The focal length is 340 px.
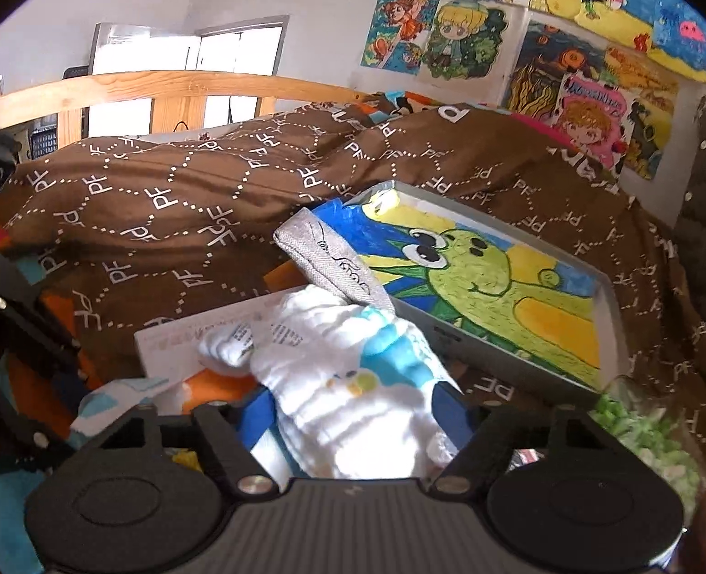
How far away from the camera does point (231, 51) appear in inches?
61.04

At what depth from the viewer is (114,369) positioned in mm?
181

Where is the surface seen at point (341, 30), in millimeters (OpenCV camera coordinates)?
(-48, -1064, 1103)

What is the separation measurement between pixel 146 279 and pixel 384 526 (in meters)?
0.297

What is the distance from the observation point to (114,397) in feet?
0.389

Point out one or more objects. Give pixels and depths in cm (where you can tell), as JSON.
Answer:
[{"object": "green bag", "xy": [647, 431]}, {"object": "box", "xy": [205, 330]}, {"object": "white ribbed knitted garment", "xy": [351, 390], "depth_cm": 15.5}, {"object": "tray", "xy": [488, 280], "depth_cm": 38.2}]

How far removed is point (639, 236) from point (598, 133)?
0.545 metres

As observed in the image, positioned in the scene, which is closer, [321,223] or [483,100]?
[321,223]

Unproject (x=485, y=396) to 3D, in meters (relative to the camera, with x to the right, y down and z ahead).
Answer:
(0.107, 0.087, 0.247)

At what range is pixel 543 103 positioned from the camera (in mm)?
804

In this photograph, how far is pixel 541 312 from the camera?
34.8cm

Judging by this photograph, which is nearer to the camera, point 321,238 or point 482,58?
point 321,238

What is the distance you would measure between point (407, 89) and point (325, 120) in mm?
532

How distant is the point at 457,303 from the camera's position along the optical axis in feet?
1.107

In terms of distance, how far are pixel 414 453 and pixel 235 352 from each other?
0.320 ft

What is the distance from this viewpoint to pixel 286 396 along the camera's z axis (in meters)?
0.144

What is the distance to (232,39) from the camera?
1.505m
